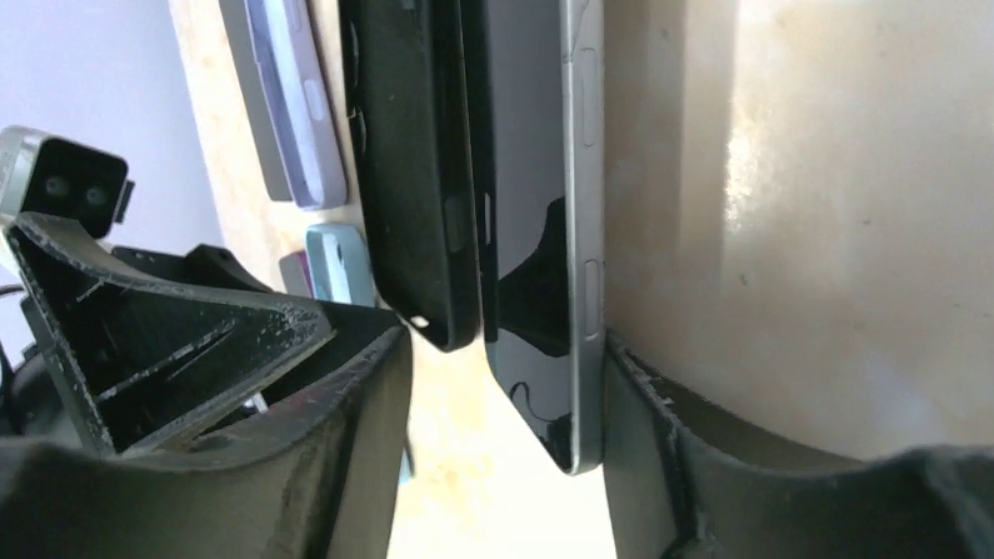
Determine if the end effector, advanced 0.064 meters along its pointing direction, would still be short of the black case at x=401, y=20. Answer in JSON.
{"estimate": true}
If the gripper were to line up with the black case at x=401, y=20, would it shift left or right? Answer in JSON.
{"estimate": "left"}
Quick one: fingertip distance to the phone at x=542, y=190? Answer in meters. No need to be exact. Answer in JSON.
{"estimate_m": 0.04}
